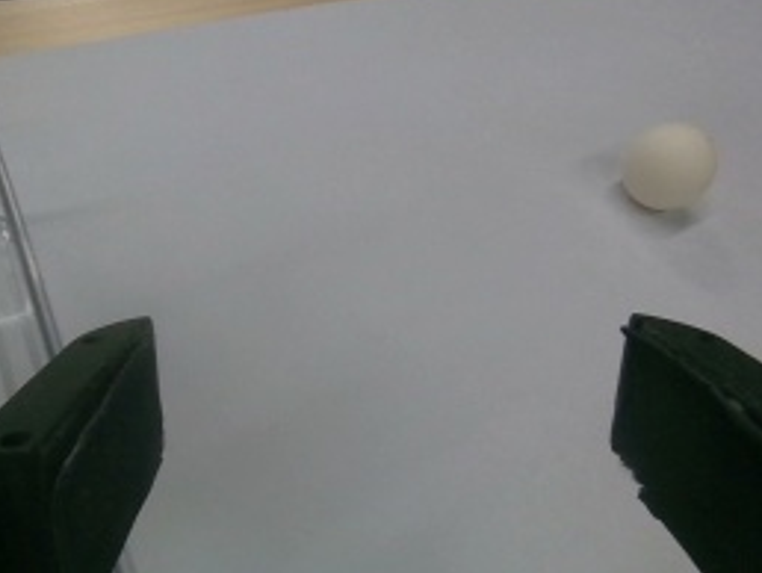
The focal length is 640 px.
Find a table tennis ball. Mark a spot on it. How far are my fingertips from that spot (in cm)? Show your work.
Where the fingertips would meet: pixel (383, 353), depth: about 11.2 cm
Table tennis ball: pixel (671, 160), depth: about 28.2 cm
Ahead = object depth - fingertip depth = 28.2 - 11.2 = 17.0 cm
Right of the fingertips: about 14.4 cm
Down from the fingertips: about -7.5 cm
Distance = sqrt(ahead^2 + right^2 + down^2) = sqrt(17.0^2 + 14.4^2 + (-7.5)^2) = 23.5 cm
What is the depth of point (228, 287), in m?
0.245
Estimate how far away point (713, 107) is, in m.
0.373
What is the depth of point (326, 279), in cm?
25.4
